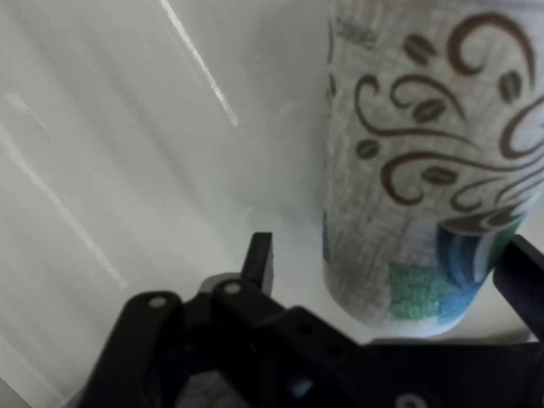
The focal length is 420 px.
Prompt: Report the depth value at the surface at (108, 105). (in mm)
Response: 188

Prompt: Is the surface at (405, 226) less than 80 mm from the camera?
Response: no

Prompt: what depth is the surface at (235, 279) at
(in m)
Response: 0.120

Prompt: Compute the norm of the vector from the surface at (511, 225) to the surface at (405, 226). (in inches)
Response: 1.2

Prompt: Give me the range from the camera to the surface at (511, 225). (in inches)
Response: 4.6

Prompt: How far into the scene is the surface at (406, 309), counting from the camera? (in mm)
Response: 140

